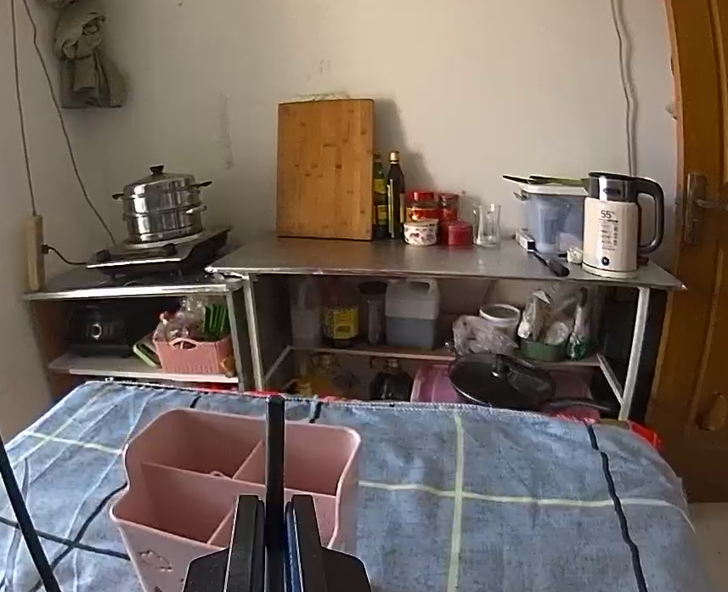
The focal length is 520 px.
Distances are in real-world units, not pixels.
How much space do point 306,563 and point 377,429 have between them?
487 millimetres

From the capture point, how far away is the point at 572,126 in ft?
4.80

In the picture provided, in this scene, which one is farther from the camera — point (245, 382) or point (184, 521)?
point (245, 382)

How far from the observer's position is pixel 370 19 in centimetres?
147.6

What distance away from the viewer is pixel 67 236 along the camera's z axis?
153.3cm

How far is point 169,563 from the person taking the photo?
0.27 meters

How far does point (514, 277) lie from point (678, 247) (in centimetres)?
48.8

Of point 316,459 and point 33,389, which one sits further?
point 33,389

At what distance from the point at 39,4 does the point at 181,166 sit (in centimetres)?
79.3

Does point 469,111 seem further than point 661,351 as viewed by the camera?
Yes

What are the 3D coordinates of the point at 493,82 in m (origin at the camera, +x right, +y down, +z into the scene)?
(0.409, -0.652, 1.472)

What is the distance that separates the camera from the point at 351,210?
1571mm

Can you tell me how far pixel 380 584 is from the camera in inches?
13.82

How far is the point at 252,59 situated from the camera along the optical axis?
5.120 feet

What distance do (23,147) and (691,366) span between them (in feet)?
6.72

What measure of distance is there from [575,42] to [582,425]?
1321 mm

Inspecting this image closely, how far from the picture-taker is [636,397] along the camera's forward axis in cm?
129.8

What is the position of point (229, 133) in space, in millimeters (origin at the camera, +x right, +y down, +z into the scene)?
(-422, -549, 1641)

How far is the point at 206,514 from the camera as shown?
1.005 feet

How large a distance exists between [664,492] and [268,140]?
1504 millimetres

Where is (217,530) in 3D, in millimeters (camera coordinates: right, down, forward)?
(-84, 138, 278)

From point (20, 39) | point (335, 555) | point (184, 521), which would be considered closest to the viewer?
point (335, 555)

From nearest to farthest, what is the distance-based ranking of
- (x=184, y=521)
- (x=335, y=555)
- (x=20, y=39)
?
(x=335, y=555) < (x=184, y=521) < (x=20, y=39)
